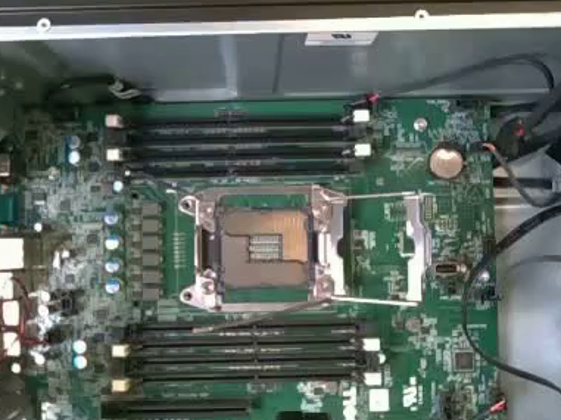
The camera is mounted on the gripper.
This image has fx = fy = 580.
Operator: width of the CPU socket? Use cm.
Robot: around 8.7 cm
Operator: Depth to the CPU socket, please. Use cm.
Robot: around 35.6 cm
